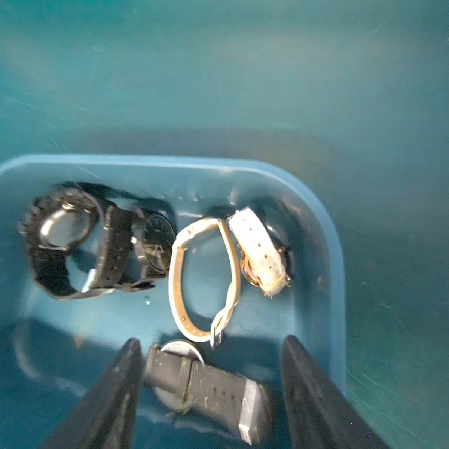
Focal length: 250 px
1. Is the blue-grey storage box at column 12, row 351 less than 80mm away from the gripper tips or not? Answer yes or no.
no
2. Across and up/down, how far is the black-strapped watch at column 72, row 209 from where the TCP is pointing? Use millimetres. Roughly is fine.
Adjust 97mm to the left and 11mm up.
3. How much do the fingers need to go left or right to get in line with the white-strapped watch at column 199, row 335? Use millimetres. Roughly is fine.
4mm to the left or so.
